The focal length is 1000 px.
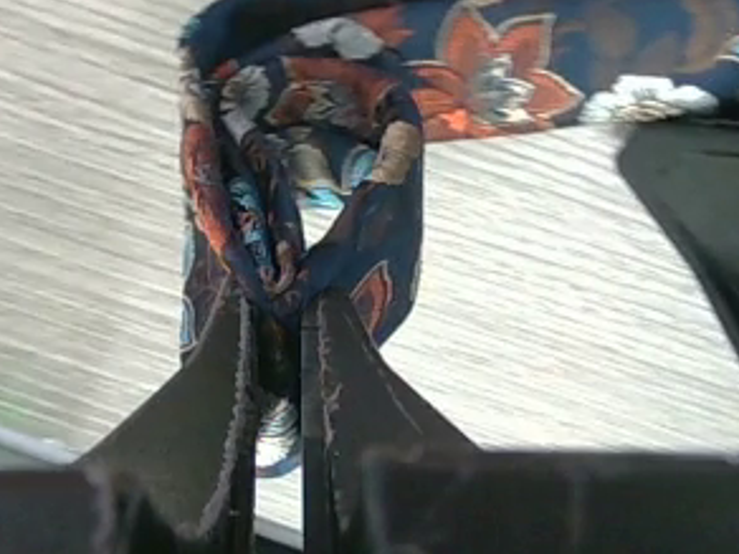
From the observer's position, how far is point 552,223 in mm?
223

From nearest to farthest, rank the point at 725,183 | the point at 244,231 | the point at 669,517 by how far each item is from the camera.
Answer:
the point at 669,517 → the point at 244,231 → the point at 725,183

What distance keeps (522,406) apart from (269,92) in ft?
0.379

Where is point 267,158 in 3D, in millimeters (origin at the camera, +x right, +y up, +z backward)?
(-17, 20, -166)

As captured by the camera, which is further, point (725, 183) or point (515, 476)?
point (725, 183)

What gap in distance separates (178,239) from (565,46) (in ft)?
0.349

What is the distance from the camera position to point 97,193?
0.769ft

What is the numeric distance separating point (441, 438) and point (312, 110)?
10.6cm

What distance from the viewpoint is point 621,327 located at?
238 mm

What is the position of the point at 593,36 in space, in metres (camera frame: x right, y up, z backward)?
(0.040, 0.044, -0.179)

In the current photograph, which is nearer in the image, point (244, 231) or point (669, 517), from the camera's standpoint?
point (669, 517)

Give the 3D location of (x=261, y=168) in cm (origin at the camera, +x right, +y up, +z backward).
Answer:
(-1.8, 1.8, -16.4)

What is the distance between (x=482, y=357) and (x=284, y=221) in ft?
0.351

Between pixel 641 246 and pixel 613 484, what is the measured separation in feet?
0.639

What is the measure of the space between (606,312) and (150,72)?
0.118m

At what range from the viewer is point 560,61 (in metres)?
0.183

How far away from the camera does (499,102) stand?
0.624 feet

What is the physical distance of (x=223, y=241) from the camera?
14.4 centimetres

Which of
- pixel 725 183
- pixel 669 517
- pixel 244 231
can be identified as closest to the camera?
pixel 669 517

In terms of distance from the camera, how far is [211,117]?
166 mm

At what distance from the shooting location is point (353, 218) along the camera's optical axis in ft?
0.497

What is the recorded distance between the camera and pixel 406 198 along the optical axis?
0.163 meters
